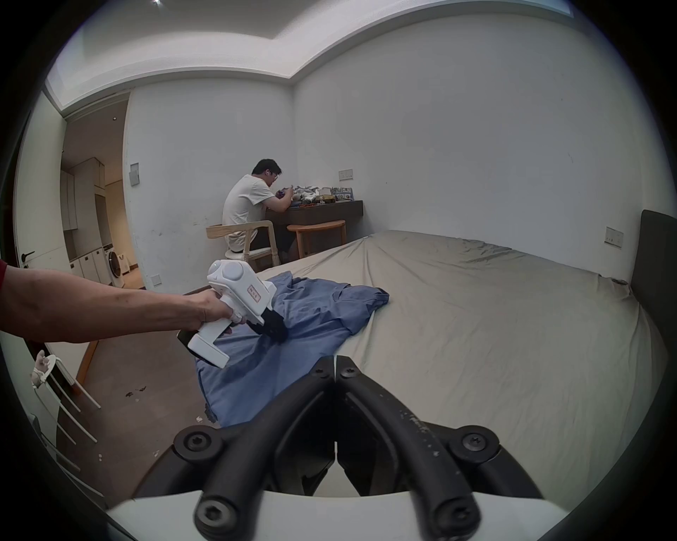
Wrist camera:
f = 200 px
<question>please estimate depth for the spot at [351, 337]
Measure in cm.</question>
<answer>45 cm</answer>
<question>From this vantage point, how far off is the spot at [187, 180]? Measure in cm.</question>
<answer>139 cm</answer>
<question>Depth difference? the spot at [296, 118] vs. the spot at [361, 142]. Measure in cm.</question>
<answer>42 cm</answer>
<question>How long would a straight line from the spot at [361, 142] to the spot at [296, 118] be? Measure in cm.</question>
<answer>109 cm</answer>
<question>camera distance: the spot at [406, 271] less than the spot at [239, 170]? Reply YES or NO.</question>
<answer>YES</answer>
